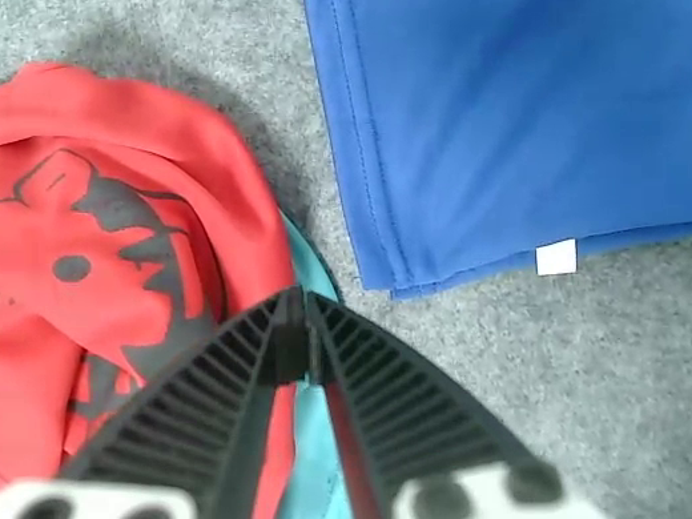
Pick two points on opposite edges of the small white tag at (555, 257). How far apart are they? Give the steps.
Real span ≈ 1.5 cm
Opposite edges: (537, 259), (577, 255)
Apparent span = √((577 - 537)² + (259 - 255)²) = 40 px
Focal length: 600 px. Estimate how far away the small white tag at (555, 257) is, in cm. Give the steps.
Distance = focal length · real span / apparent span = 600 · 1.5 / 40 = 22.5 cm
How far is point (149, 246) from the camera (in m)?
0.199
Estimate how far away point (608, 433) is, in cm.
23.8
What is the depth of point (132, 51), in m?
0.253
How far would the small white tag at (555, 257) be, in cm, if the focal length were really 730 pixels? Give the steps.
Distance = focal length · real span / apparent span = 730 · 1.5 / 40 = 27.4 cm
